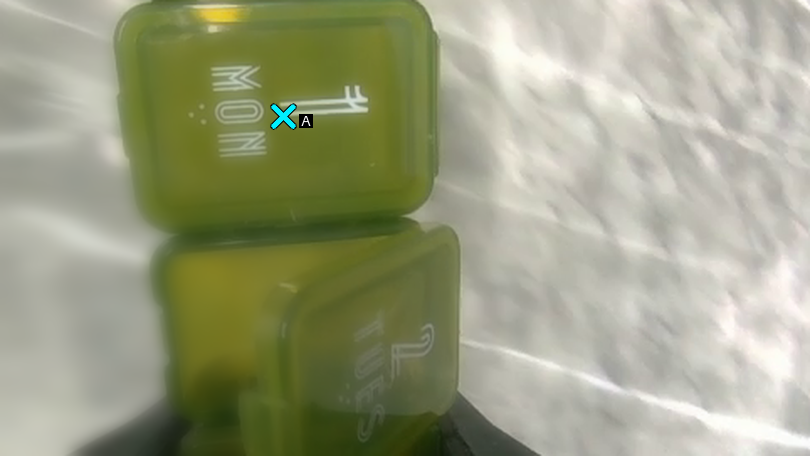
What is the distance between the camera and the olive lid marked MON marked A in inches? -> 3.3
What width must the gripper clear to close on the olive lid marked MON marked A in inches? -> 1.1
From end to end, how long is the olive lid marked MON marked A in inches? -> 1.6
